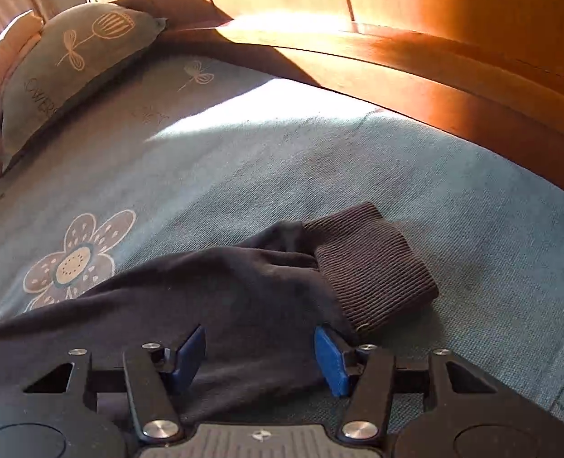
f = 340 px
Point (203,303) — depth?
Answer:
About 7.3 inches
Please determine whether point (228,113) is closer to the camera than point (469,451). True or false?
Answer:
False
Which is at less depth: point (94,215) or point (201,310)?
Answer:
Point (201,310)
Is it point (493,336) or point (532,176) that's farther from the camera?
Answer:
Point (532,176)
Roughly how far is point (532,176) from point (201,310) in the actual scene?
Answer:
About 9.2 inches
